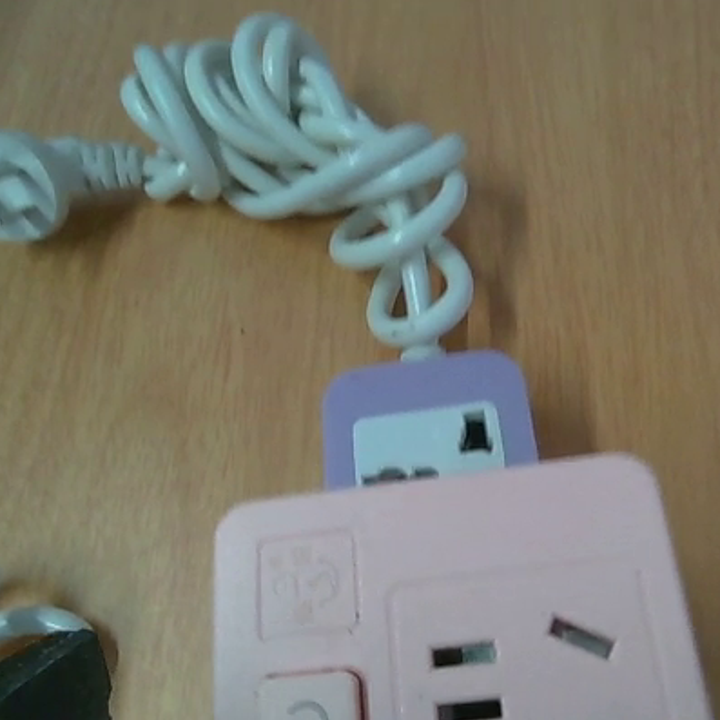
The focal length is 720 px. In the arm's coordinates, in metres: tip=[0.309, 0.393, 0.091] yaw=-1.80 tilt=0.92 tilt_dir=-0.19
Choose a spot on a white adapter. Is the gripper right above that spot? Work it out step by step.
White adapter: pixel (457, 671)
Where the gripper would land: (431, 670)
Offset right in the image ≈ 0.004 m
Offset up in the image ≈ -0.001 m
Image right, in the arm's axes = (cos(yaw), sin(yaw)) = (cos(-1.80), sin(-1.80)) = (-0.227, -0.974)
Image up, in the arm's axes = (-sin(yaw), cos(yaw)) = (0.974, -0.227)
Move = offset right * image right + offset up * image up = 0.004 * (-0.227, -0.974) + (-0.001) * (0.974, -0.227) = (-0.002, -0.004) m
Target = tip + move = (0.309, 0.393) + (-0.002, -0.004) = (0.307, 0.389) m
Length of the move = sqrt((-0.002)^2 + (-0.004)^2) = 0.004 m
Lined up (within 0.02 m)? 0.004 < 0.02, so yes
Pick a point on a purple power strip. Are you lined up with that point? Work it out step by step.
Purple power strip: pixel (474, 376)
Where the gripper would land: (431, 670)
Offset right in the image ≈ 0.008 m
Offset up in the image ≈ 0.072 m
Image right, in the arm's axes = (cos(yaw), sin(yaw)) = (cos(-1.80), sin(-1.80)) = (-0.227, -0.974)
Image up, in the arm's axes = (-sin(yaw), cos(yaw)) = (0.974, -0.227)
Move = offset right * image right + offset up * image up = 0.008 * (-0.227, -0.974) + 0.072 * (0.974, -0.227) = (0.068, -0.024) m
Target = tip + move = (0.309, 0.393) + (0.068, -0.024) = (0.377, 0.369) m
Length of the move = sqrt(0.068^2 + (-0.024)^2) = 0.072 m
Lined up (within 0.02 m)? 0.072 >= 0.02, so no
